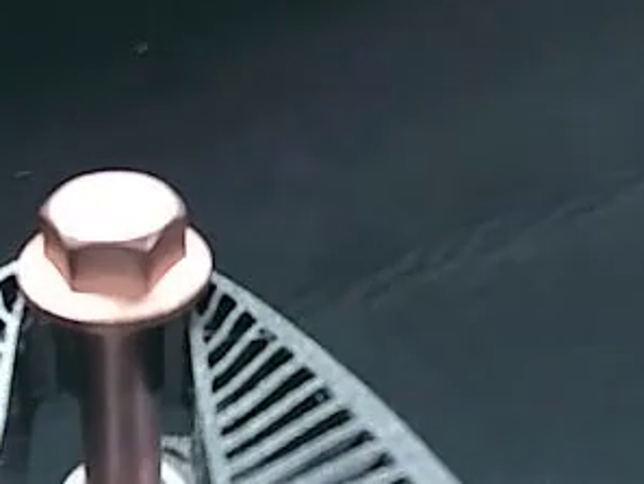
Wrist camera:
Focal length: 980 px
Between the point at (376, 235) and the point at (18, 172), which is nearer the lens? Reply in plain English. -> The point at (18, 172), I think.
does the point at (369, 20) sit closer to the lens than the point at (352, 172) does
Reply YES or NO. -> NO
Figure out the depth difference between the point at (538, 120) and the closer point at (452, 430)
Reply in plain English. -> The point at (538, 120) is farther by 4.9 inches.
